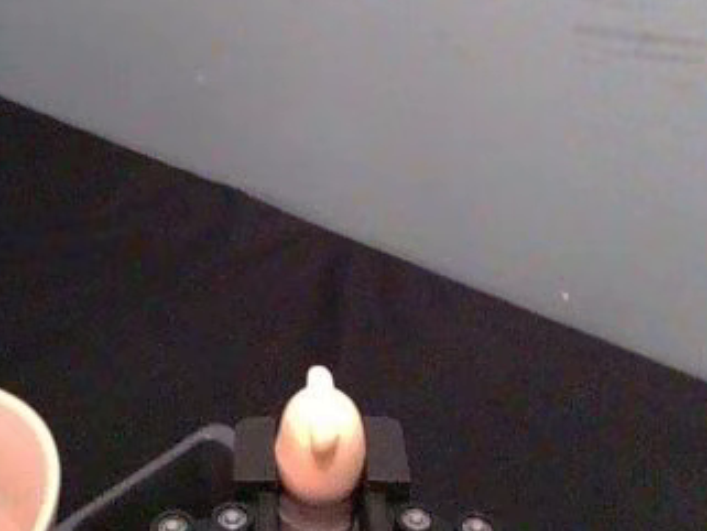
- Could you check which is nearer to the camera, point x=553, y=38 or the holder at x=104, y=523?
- the holder at x=104, y=523
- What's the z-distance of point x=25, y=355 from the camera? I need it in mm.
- 452 mm
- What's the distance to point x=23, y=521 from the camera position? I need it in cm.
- 31.2 cm
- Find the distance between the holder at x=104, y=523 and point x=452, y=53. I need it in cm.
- 33.2 cm
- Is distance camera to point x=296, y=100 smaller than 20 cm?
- no
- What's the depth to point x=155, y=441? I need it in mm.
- 397 mm
